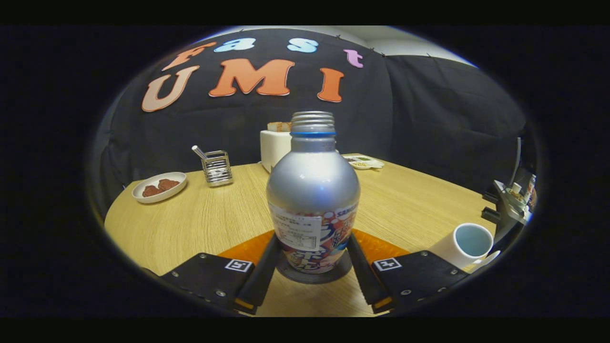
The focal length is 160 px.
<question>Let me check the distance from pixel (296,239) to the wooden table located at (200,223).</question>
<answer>19.3 cm.</answer>
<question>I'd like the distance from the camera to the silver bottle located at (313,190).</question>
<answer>8.3 cm.</answer>
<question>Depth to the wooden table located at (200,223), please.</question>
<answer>19.4 cm.</answer>
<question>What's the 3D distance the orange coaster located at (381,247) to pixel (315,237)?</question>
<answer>5.1 cm.</answer>
